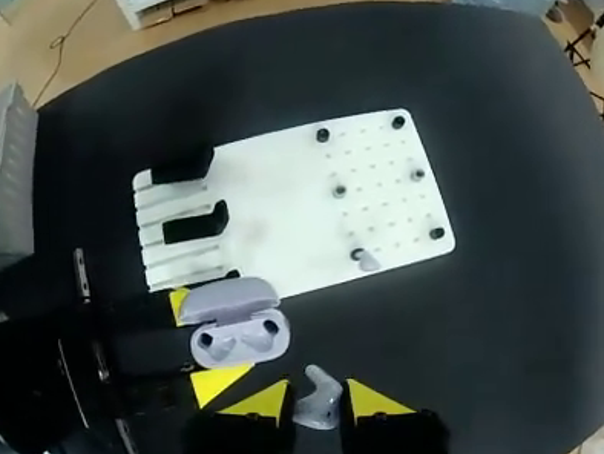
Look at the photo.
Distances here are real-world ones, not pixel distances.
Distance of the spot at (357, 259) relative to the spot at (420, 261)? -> 2.5 inches.
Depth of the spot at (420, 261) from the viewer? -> 11.5 inches.
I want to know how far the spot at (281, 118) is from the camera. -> 12.7 inches.
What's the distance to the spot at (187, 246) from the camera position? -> 11.4 inches.
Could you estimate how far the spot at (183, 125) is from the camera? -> 12.7 inches.
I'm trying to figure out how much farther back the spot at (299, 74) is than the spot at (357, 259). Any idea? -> 2.2 inches.
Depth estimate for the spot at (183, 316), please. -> 5.4 inches.
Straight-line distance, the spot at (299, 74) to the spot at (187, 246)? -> 8.5 inches.
